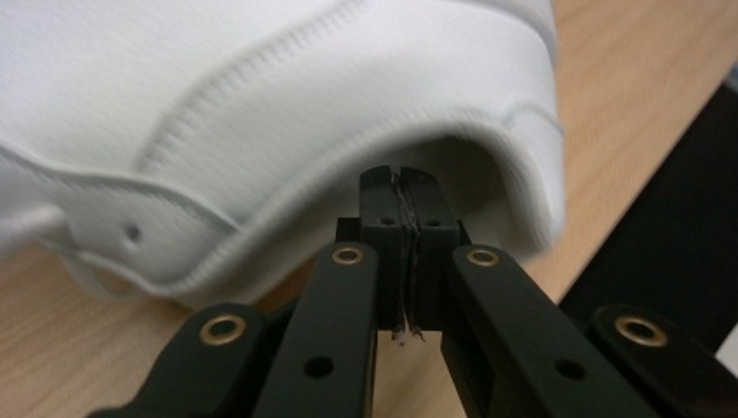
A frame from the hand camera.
Prompt: Quick one: depth of the heel collar near (375, 141)?
Response: about 7.7cm

Prompt: Tell me how far into the scene point (134, 18) sits, measured from the camera.
Response: about 8.1cm

Prompt: Depth estimate for point (244, 323), please.
Response: about 6.2cm

